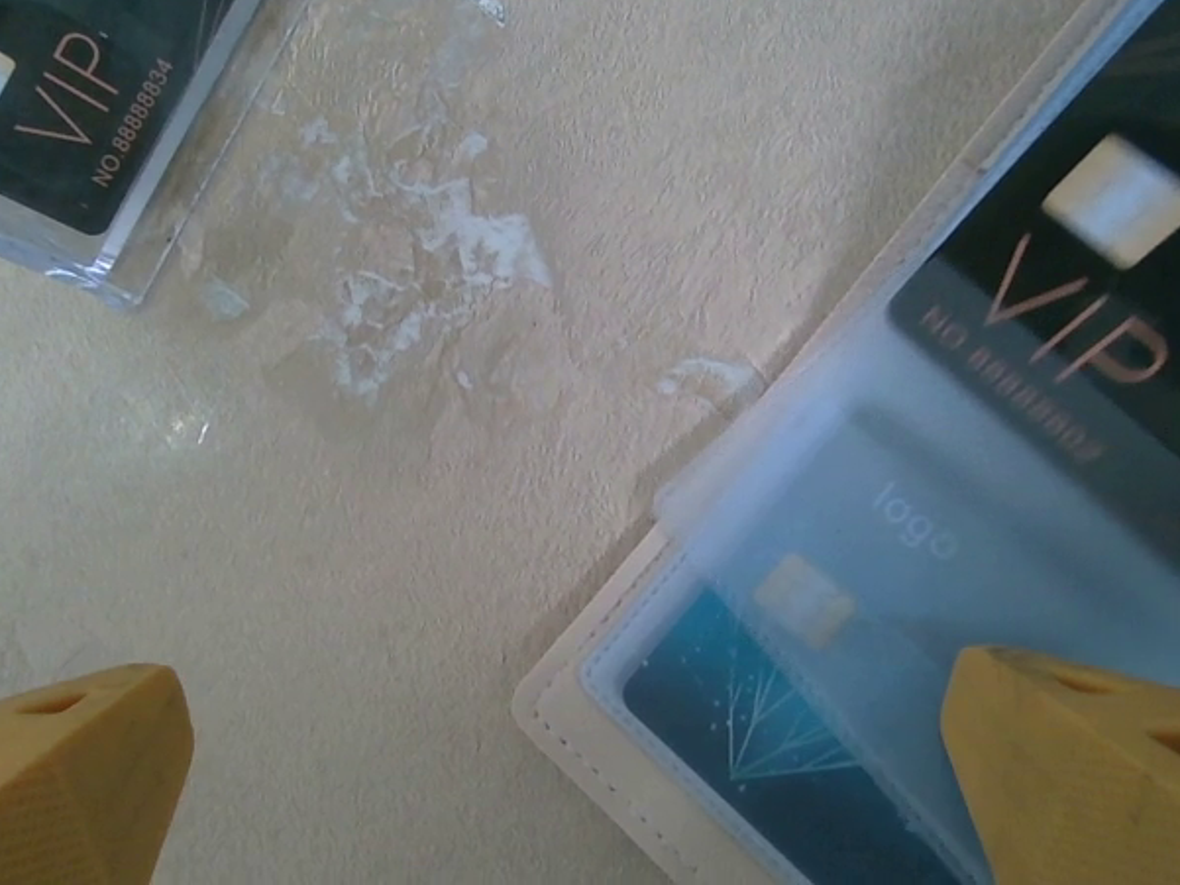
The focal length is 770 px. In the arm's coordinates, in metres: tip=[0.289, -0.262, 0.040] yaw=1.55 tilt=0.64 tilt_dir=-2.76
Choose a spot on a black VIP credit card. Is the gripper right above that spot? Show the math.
Black VIP credit card: pixel (63, 69)
Spot straight below the gripper: (597, 656)
Gap right in the image ≈ -0.084 m
Gap up in the image ≈ 0.093 m
Image right, in the arm's axes = (cos(yaw), sin(yaw)) = (cos(1.55), sin(1.55)) = (0.021, 1.000)
Image up, in the arm's axes = (-sin(yaw), cos(yaw)) = (-1.000, 0.021)
Move = gap right × image right + gap up × image up = -0.084 × (0.021, 1.000) + 0.093 × (-1.000, 0.021) = (-0.095, -0.082) m
Target = tip + move = (0.289, -0.262) + (-0.095, -0.082) = (0.194, -0.344) m
Length of the move = √((-0.095)² + (-0.082)²) = 0.125 m
Lined up (within 0.02 m)? 0.125 ≥ 0.02, so no
